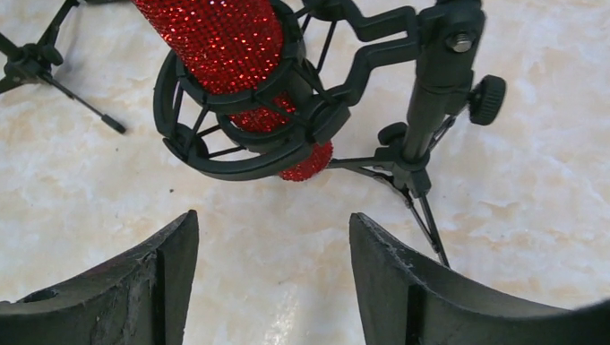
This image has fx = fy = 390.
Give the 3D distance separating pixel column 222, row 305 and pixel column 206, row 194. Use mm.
About 93 mm apart.
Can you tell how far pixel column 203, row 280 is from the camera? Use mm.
Maybe 307 mm.
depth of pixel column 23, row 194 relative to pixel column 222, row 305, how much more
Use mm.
The gap is 56 mm.
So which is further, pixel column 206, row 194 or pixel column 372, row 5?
Pixel column 372, row 5.
